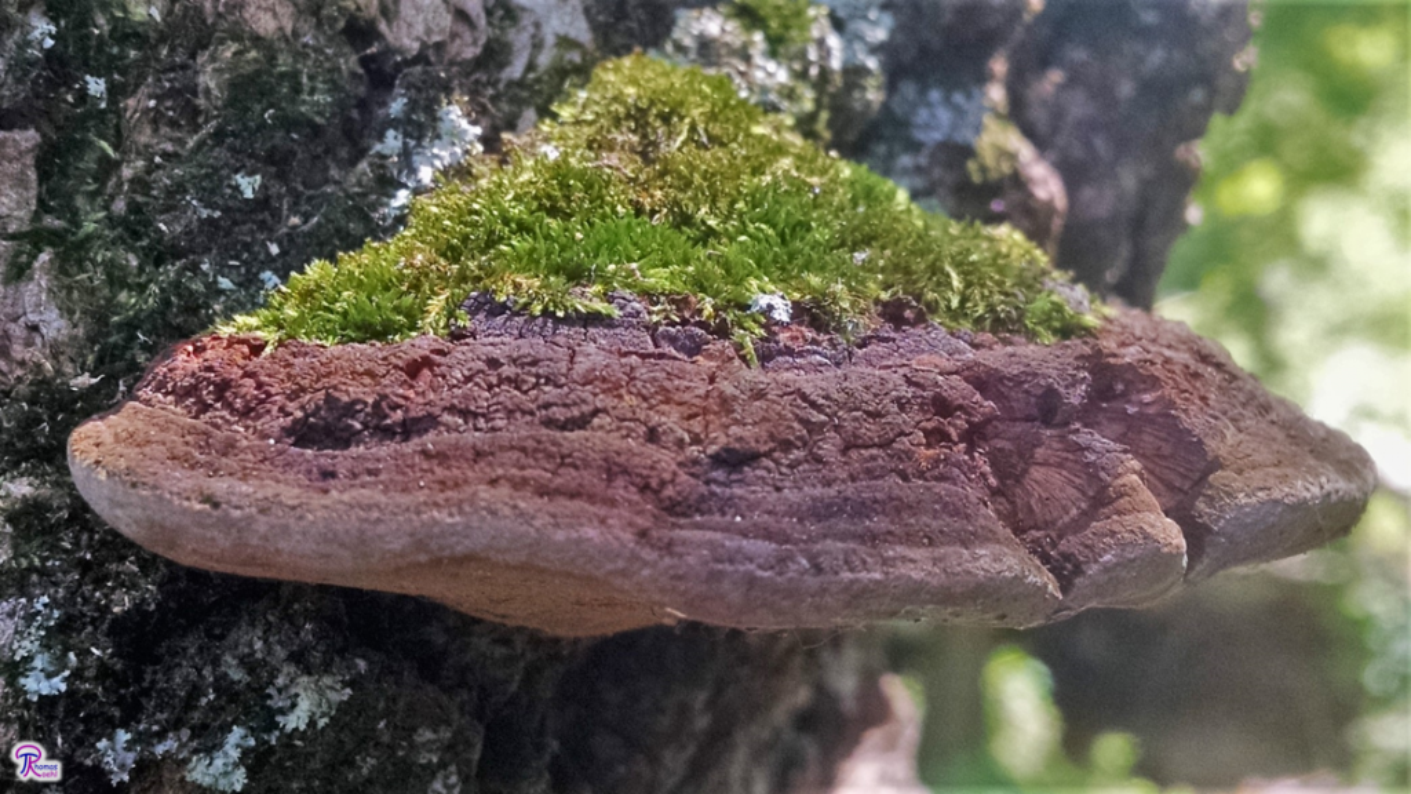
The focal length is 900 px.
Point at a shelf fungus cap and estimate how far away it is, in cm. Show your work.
Position in the image: (721, 469)
Opposite edges: (69, 459), (1373, 479)
Apparent span = √((1373 - 69)² + (479 - 459)²) = 1304 px
Physical span ≈ 17.0 cm
Depth = focal length × physical span / apparent span = 900 × 17.0 / 1304 = 11.7 cm
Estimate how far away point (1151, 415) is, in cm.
13.8
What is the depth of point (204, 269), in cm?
15.0
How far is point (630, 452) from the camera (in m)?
0.111
